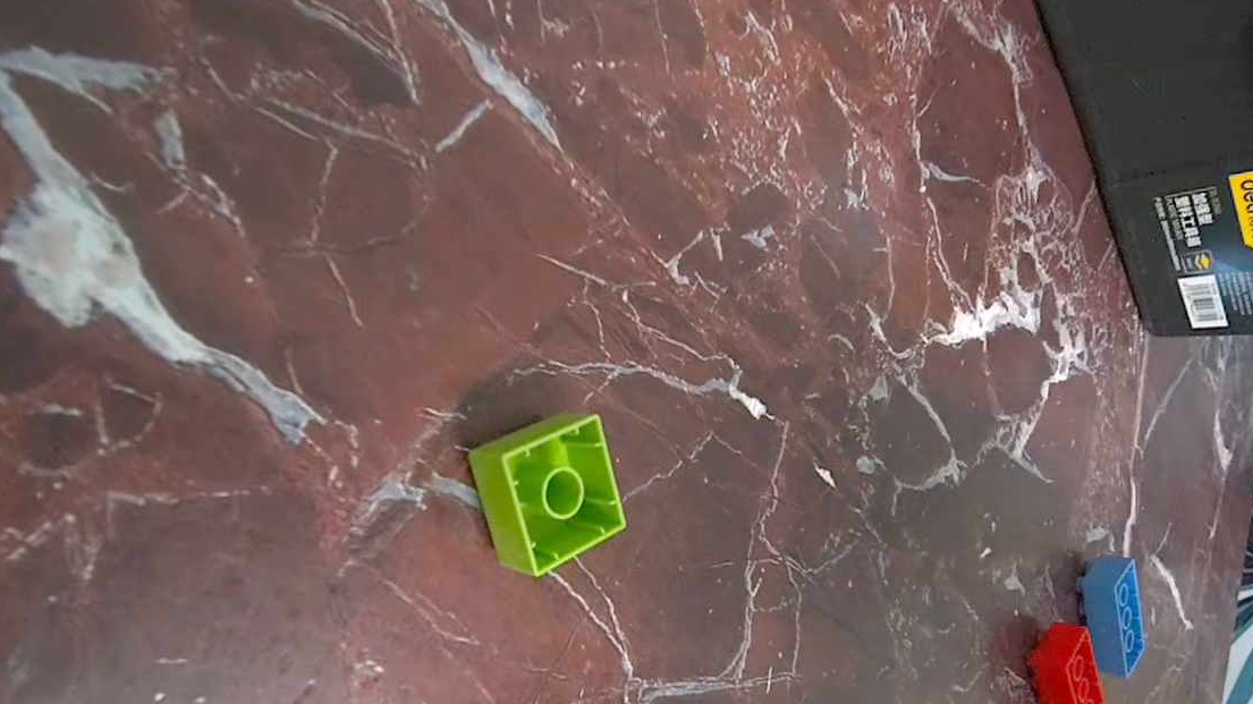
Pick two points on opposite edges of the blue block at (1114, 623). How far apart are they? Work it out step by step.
Actual size ≈ 7.2 cm
Edge pixels: (1104, 556), (1122, 676)
Size in the image = √((1122 − 1104)² + (676 − 556)²) = 121 px
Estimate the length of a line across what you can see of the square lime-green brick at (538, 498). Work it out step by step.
Actual size ≈ 3.7 cm
Edge pixels: (486, 515), (614, 476)
Size in the image = √((614 − 486)² + (515 − 476)²) = 134 px
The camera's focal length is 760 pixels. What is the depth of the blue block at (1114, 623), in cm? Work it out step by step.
Distance from the camera = focal length × actual size ÷ size in the image = 760 × 7.2 ÷ 121 = 45.2 cm
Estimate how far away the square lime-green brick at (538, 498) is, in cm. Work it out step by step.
Distance from the camera = focal length × actual size ÷ size in the image = 760 × 3.7 ÷ 134 = 21.0 cm
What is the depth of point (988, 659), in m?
0.408
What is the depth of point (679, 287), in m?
0.257
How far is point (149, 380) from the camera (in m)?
0.162
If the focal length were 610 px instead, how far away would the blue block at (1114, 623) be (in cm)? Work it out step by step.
Distance from the camera = focal length × actual size ÷ size in the image = 610 × 7.2 ÷ 121 = 36.3 cm
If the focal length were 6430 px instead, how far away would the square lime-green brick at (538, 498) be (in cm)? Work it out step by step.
Distance from the camera = focal length × actual size ÷ size in the image = 6430 × 3.7 ÷ 134 = 177.5 cm
